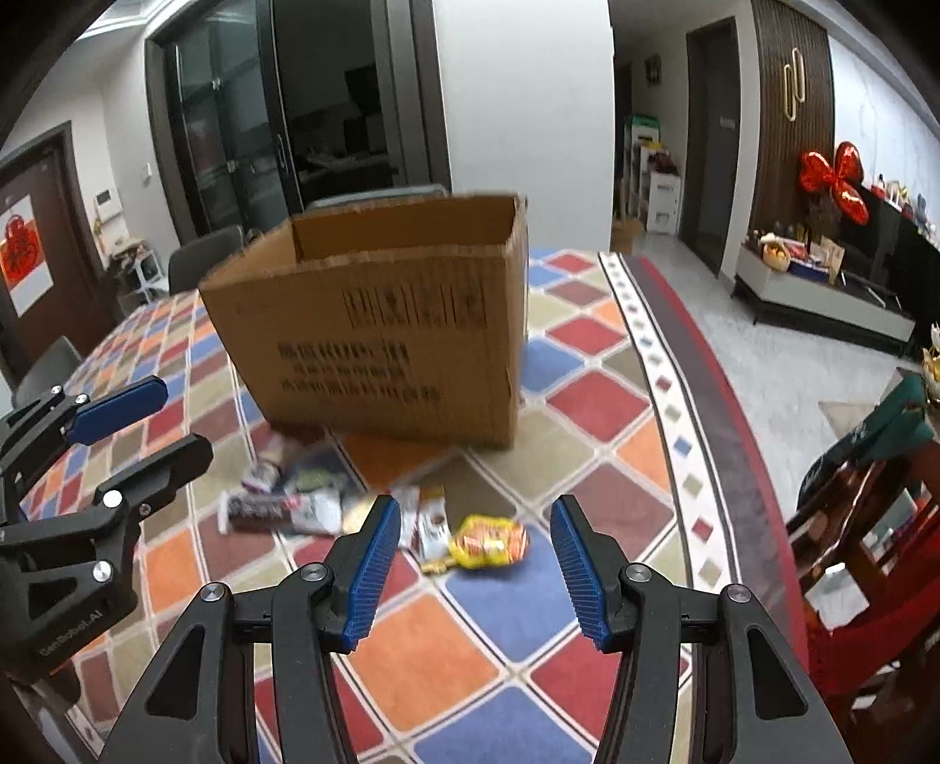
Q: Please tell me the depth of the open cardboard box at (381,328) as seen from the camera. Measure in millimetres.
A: About 203 mm from the camera.
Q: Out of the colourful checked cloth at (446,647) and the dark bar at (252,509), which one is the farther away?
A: The dark bar is farther.
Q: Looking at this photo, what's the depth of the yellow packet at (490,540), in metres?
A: It's roughly 0.20 m from the lens.
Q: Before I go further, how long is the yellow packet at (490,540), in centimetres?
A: 5 cm.
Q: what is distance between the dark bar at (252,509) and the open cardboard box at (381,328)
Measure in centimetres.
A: I get 16 cm.
